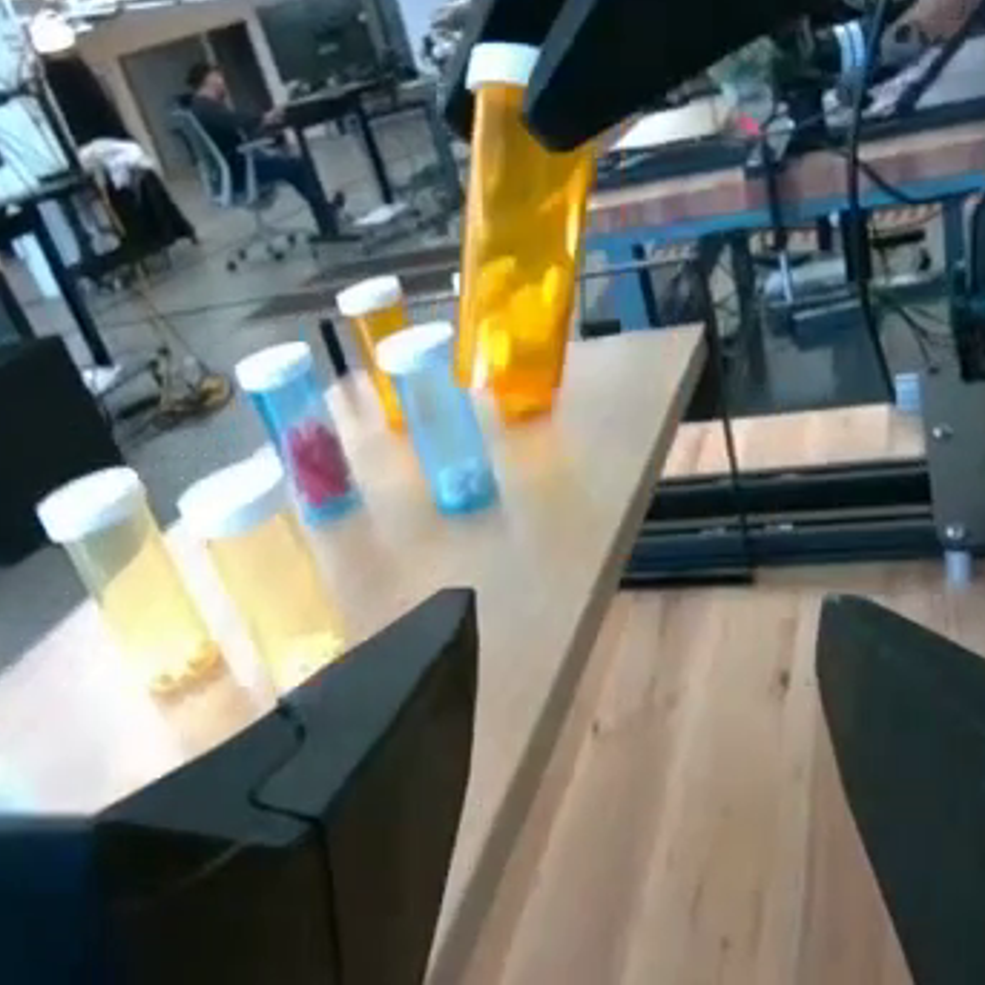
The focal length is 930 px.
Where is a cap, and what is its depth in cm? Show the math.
Location: (99, 498)
Endpoints: (42, 524), (139, 483)
Apparent span = √((139 − 42)² + (524 − 483)²) = 105 px
True span ≈ 2.6 cm
Distance = focal length × true span ÷ apparent span = 930 × 2.6 ÷ 105 = 23.0 cm
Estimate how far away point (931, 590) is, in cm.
44.7
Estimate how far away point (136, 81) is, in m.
4.641
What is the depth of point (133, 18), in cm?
451.6
